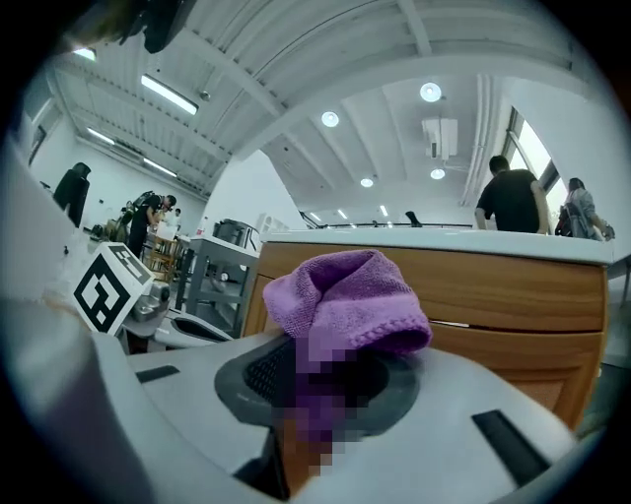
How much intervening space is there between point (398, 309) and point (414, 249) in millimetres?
115

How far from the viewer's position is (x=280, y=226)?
4.493 m

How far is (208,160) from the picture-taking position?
3.014 m

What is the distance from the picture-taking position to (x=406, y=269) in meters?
0.151

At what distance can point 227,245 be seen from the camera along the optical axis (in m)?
0.858

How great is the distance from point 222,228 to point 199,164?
8.816 ft

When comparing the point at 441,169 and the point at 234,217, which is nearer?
the point at 234,217

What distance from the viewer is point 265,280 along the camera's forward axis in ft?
0.936

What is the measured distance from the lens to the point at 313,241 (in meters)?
0.242

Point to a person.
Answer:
(514, 202)

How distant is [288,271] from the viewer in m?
0.254

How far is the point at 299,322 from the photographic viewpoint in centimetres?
8.2

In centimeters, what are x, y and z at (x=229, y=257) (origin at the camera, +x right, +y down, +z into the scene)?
(-57.1, 3.0, 87.2)

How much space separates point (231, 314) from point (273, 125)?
8.305 ft

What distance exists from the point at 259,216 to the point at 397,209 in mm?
5350

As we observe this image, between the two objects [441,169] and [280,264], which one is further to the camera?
[441,169]

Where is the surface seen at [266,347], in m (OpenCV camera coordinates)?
(-0.027, 0.051, 0.069)

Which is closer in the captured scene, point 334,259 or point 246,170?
point 334,259
